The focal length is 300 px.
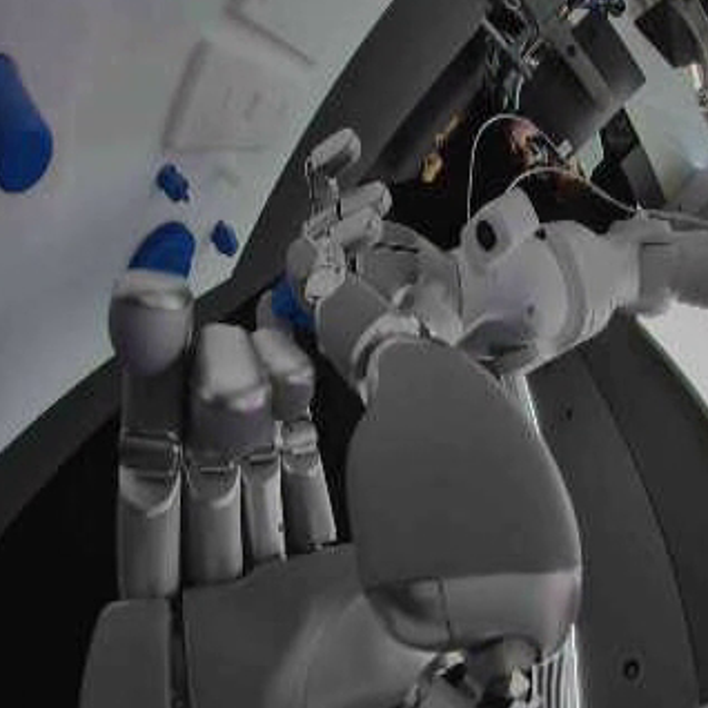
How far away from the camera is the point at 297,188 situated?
1.209 feet

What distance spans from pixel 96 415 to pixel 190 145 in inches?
10.14

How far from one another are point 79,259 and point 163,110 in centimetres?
7.9

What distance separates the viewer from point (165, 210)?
0.553 ft

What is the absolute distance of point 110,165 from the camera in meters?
0.105

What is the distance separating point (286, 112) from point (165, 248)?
0.125 metres

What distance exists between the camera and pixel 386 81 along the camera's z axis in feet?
1.114

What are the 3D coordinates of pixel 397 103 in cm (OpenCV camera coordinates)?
(7.8, -34.3, 44.9)

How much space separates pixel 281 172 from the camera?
0.962ft

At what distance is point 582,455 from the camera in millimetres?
1758

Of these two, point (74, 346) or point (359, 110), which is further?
point (359, 110)

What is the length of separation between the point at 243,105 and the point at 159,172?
6.2 centimetres

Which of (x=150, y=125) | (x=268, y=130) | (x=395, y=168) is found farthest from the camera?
(x=395, y=168)

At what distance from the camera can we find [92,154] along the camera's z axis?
0.091 m

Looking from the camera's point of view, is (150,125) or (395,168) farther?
(395,168)

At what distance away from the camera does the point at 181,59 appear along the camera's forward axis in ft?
0.332

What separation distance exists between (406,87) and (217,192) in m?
0.381

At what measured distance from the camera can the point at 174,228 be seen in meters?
0.181

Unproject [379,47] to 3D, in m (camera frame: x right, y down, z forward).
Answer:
(0.031, -0.259, 0.258)

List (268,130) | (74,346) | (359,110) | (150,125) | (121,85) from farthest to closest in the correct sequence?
1. (359,110)
2. (268,130)
3. (74,346)
4. (150,125)
5. (121,85)

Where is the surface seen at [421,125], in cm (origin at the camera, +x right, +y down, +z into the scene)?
(30.5, -80.1, 116.9)

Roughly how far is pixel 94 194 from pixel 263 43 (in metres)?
0.113

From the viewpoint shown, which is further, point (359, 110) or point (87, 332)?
point (359, 110)
